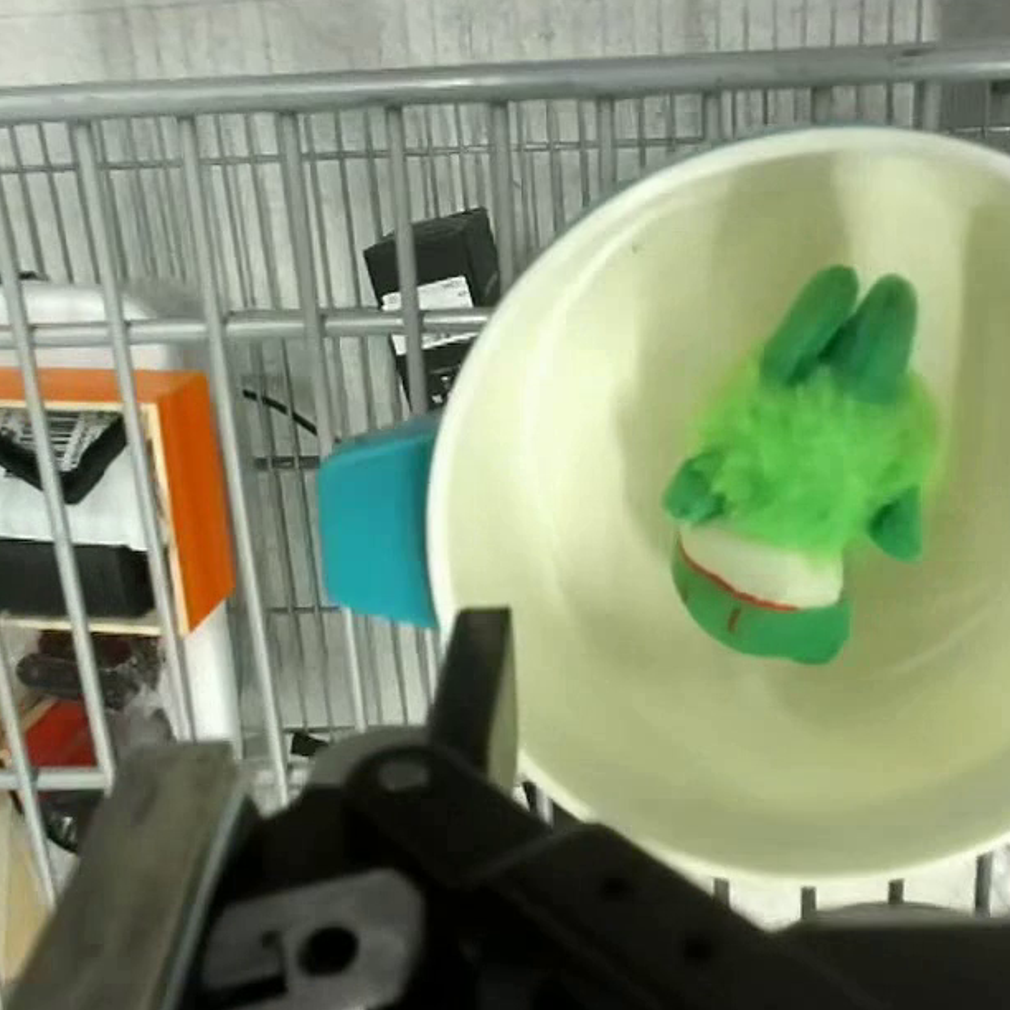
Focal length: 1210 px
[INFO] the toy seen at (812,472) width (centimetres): 4
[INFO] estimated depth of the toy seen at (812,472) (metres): 0.21
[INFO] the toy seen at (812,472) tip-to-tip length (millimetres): 64
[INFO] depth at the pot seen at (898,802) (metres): 0.22
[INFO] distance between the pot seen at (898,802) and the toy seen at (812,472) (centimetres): 6
